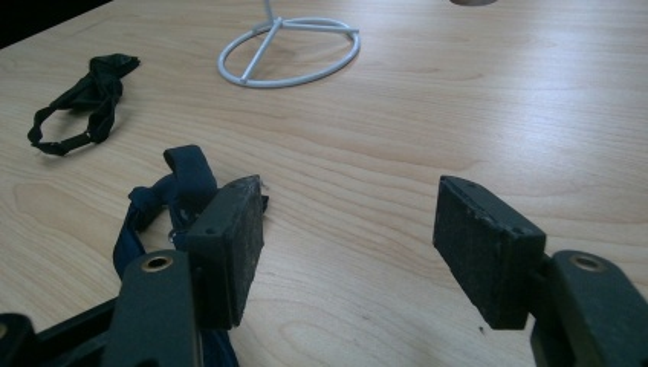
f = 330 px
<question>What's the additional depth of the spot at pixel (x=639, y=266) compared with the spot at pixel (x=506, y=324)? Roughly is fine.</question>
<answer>Estimated 0.06 m.</answer>
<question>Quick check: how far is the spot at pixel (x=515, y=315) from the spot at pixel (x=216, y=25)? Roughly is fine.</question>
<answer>It comes to 0.43 m.</answer>
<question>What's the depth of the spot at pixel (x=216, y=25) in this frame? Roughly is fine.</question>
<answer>Approximately 0.40 m.</answer>
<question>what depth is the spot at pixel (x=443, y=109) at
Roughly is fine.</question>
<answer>Looks like 0.23 m.</answer>
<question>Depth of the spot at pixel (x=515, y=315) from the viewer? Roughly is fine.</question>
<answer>It's 0.07 m away.</answer>
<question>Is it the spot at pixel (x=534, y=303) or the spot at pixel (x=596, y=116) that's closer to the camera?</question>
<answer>The spot at pixel (x=534, y=303).</answer>
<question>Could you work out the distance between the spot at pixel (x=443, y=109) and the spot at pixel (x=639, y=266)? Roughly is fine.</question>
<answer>Looks like 0.13 m.</answer>
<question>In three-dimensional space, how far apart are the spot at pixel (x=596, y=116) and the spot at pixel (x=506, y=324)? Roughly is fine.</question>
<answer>Just about 0.20 m.</answer>
